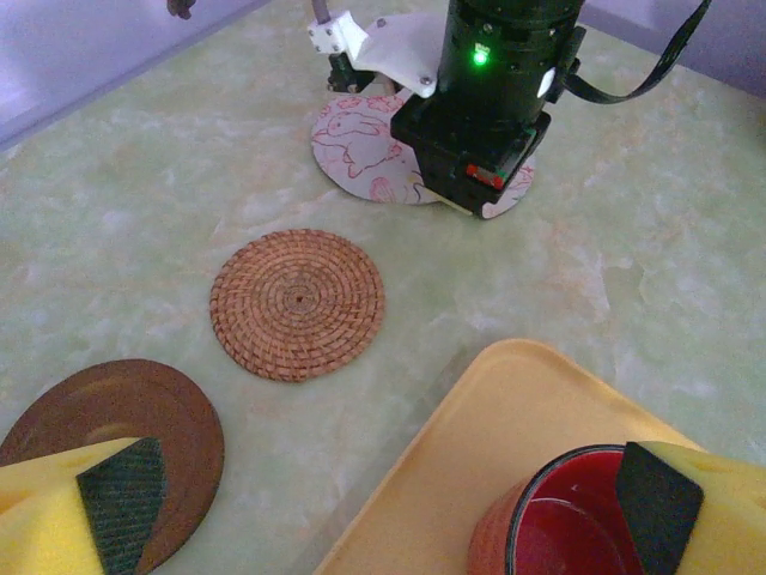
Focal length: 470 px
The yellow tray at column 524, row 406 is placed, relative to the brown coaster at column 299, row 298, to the right in this shot.
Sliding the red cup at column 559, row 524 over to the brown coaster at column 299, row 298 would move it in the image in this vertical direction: up.
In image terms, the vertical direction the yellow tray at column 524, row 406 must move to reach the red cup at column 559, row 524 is down.
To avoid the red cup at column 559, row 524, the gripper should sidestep left.
